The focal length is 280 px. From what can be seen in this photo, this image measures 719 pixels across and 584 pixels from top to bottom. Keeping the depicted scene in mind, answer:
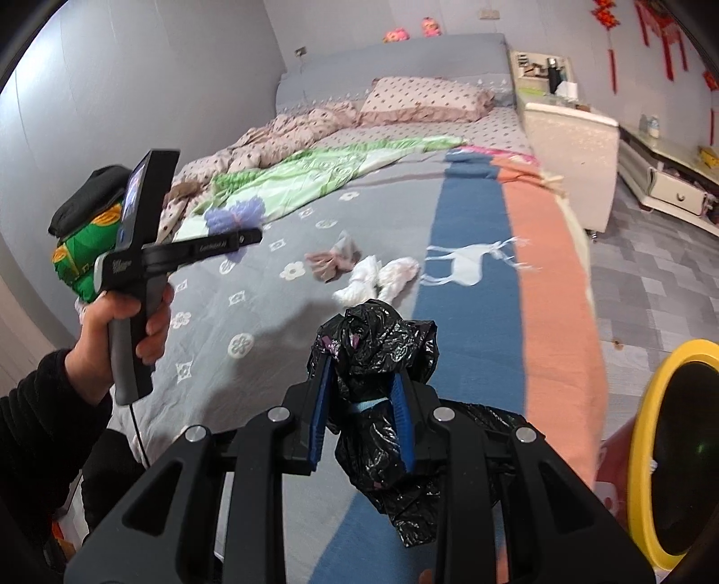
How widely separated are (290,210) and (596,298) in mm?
1115

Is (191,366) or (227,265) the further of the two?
(227,265)

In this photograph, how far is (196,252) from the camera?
0.189m

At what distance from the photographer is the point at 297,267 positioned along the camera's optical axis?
1.536 ft

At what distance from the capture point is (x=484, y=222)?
0.406 meters

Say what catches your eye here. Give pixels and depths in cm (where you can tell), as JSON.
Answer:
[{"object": "lilac wad", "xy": [234, 214], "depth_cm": 26.5}, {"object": "pink crumpled wrapper", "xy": [333, 261], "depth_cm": 41.8}, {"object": "yellow-rimmed bin", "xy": [674, 449]}, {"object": "crumpled black plastic bag", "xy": [378, 346], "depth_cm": 11.8}]

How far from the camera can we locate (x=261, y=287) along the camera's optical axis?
1.487 feet

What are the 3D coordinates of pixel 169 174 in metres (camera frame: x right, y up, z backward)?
(-0.155, 0.095, -0.169)

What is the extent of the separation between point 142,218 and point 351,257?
318 millimetres

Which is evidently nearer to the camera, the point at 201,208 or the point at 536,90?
the point at 201,208

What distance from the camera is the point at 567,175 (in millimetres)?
866

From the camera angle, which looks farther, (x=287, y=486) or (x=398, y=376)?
(x=287, y=486)

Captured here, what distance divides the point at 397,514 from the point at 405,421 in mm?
47

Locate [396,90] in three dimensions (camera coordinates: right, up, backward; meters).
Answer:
(0.215, 1.248, -1.374)

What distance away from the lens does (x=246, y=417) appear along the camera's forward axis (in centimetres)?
26.7

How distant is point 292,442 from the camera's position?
2.70 inches

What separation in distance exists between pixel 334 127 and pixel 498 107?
1.074 meters

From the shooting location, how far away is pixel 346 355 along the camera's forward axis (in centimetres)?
11.6
